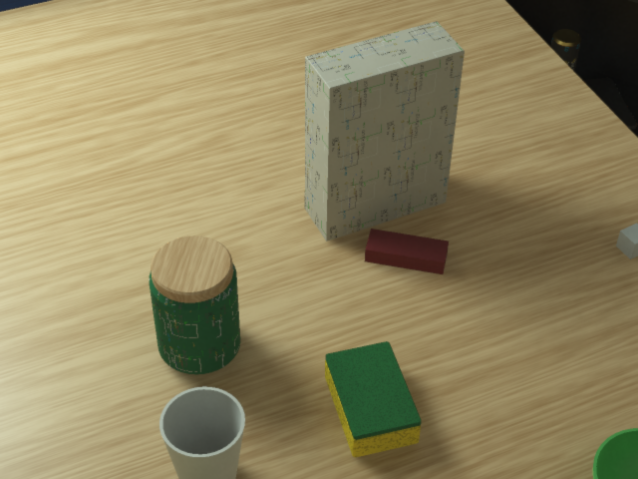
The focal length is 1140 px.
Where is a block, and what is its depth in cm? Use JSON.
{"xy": [629, 240], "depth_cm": 129.6}
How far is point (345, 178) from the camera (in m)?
1.263
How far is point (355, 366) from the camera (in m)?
1.148
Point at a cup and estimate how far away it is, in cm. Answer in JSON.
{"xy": [203, 433], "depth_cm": 109.7}
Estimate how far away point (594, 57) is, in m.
2.262
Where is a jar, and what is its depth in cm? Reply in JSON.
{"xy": [195, 304], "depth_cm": 110.6}
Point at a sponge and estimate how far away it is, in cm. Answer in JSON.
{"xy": [372, 399], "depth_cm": 111.9}
